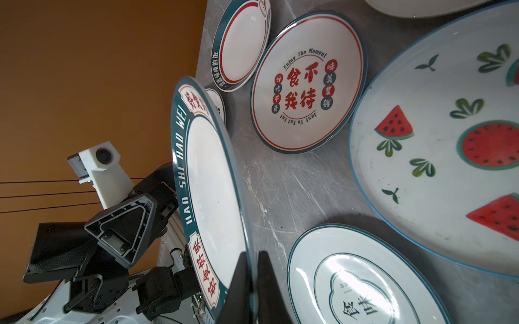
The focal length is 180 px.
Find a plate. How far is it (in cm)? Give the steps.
Location: (435, 130)
Edges: (434, 31), (434, 252)
Apparent size = 252 − 31 = 221 px
True size ≈ 21.0 cm
Distance from the camera = focal length × true size ÷ apparent size = 180 × 21.0 ÷ 221 = 17.1 cm
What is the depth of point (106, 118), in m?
0.515
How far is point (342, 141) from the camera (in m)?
0.255
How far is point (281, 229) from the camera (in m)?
0.321
